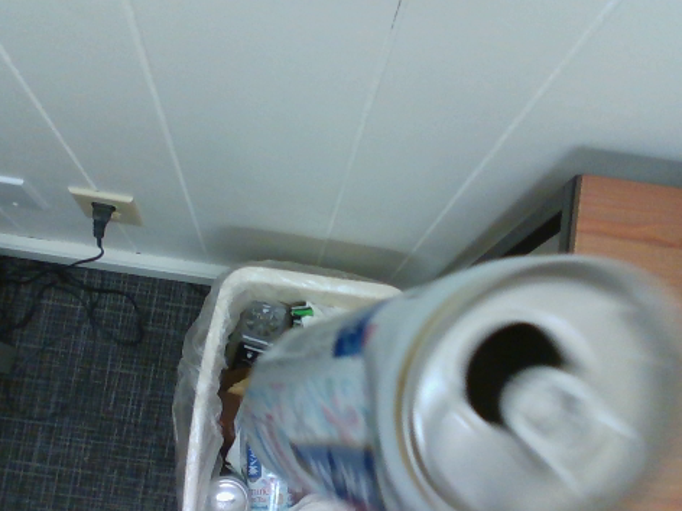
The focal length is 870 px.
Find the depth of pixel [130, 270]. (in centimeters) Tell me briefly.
135 centimeters or so.
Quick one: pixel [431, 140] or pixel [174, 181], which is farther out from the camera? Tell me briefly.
Pixel [174, 181] lies farther out.
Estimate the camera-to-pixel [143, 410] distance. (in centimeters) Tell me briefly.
About 132 centimeters from the camera.
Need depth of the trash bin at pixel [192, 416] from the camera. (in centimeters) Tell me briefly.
The trash bin at pixel [192, 416] sits about 92 centimeters away.
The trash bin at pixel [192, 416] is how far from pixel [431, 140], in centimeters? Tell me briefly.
~42 centimeters
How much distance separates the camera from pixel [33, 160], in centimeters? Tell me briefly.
Around 88 centimeters.
